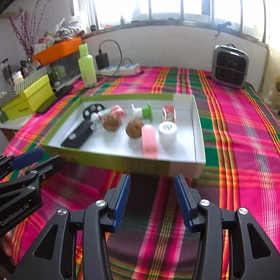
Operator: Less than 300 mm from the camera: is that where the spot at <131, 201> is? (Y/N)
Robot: Y
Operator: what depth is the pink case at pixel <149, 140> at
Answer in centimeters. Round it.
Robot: The camera is 17 cm from the pink case at pixel <149, 140>.
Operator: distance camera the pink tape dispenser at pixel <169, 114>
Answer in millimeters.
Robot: That's 213 mm.
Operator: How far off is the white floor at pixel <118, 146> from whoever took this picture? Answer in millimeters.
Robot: Estimated at 198 mm.
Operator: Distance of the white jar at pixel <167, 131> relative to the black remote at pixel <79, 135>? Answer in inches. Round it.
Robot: Just about 5 in.
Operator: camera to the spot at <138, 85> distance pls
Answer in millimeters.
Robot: About 350 mm.
